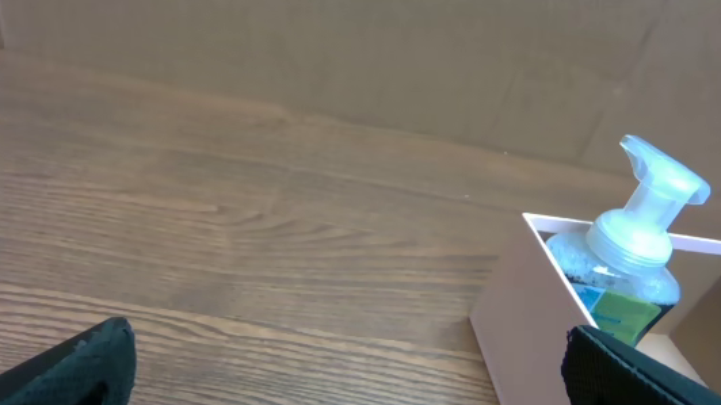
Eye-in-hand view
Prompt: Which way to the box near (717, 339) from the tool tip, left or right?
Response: right

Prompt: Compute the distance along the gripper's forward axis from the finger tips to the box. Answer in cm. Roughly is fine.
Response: roughly 17 cm

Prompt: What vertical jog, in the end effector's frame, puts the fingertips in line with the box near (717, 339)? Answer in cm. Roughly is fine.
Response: down: 18 cm

